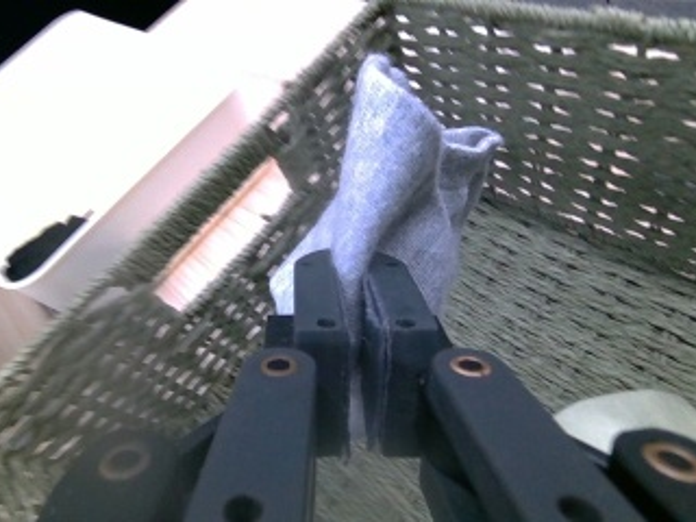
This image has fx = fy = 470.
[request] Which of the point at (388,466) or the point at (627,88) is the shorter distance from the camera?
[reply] the point at (627,88)
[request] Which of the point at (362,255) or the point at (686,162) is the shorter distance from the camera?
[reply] the point at (362,255)
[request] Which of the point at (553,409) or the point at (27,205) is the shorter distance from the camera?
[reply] the point at (553,409)
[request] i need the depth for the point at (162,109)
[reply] 0.403 m
